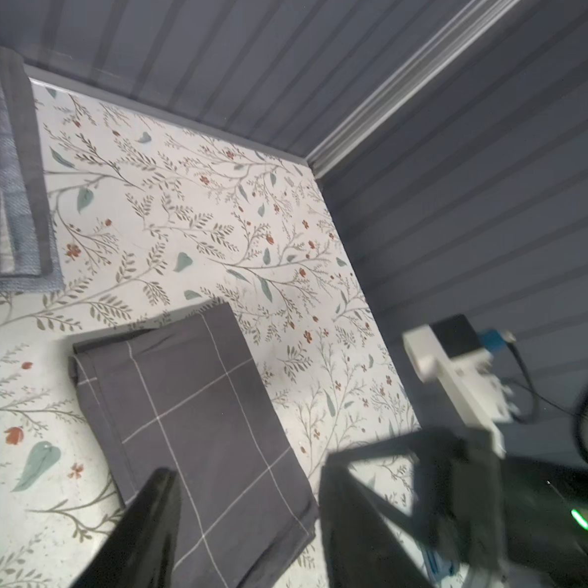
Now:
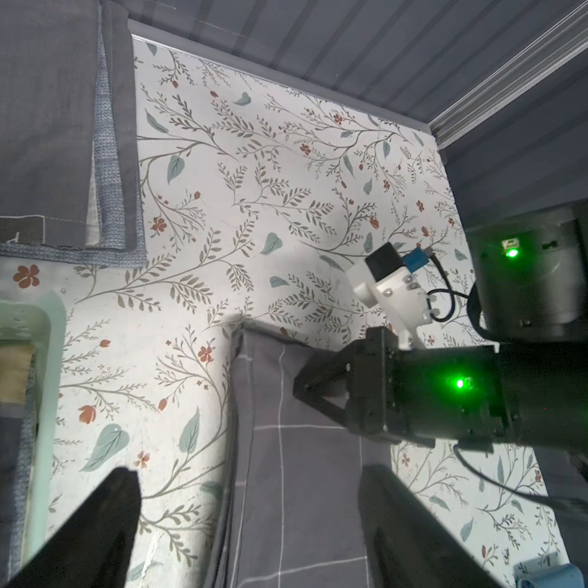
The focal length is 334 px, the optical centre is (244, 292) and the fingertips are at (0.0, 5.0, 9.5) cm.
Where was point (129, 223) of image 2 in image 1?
[43, 250]
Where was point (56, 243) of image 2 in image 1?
out of view
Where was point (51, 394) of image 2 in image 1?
out of view
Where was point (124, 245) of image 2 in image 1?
[39, 271]
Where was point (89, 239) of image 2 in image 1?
[3, 266]
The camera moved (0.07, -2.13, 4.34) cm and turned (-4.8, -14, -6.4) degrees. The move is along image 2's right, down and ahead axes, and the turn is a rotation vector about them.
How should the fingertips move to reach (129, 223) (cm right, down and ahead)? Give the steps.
In image 1: (43, 250)
Lens distortion: small
Without the rotation = (43, 250) rotated by (4.8, 14, 6.4) degrees = (146, 211)
Disparity in x = 146 - 129 = 17 px
Pixels from centre = 146 - 244 = -98 px
Depth = (focal length * move right - pixels from centre * move ahead) / disparity = (334 * 0.07 - (-98) * 4.34) / 17 = (23.38 - (-425.32)) / 17 = 448.7 / 17 = 26.4 cm
Right of the camera: about -9.1 cm
Down from the camera: about -5.1 cm
Offset = (right, down, depth) - fingertips = (-9.1, -5.1, 26.4) - (0.0, 5.0, 9.5) = (-9.1, -10.1, 16.9) cm
Is that point where the fingertips would close? no
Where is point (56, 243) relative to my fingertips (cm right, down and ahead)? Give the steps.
In image 1: out of view, so can't triangulate
Depth by eye: about 22.5 cm
Right of the camera: about -12.7 cm
Down from the camera: about -3.1 cm
Offset = (right, down, depth) - fingertips = (-12.7, -3.1, 22.5) - (0.0, 5.0, 9.5) = (-12.7, -8.1, 13.0) cm
Is that point where the fingertips would close? no
